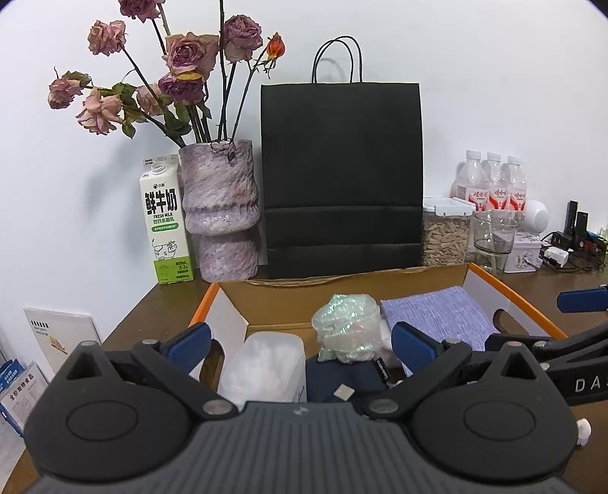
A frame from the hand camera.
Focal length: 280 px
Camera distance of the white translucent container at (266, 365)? Approx. 17.5 centimeters.
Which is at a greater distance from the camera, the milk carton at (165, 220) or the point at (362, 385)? The milk carton at (165, 220).
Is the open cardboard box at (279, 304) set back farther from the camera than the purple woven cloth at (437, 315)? Yep.
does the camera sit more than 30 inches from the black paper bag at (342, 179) Nope.
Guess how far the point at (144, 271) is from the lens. Approx. 59.8 centimeters.
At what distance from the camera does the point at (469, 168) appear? Approx. 47.8 centimeters.
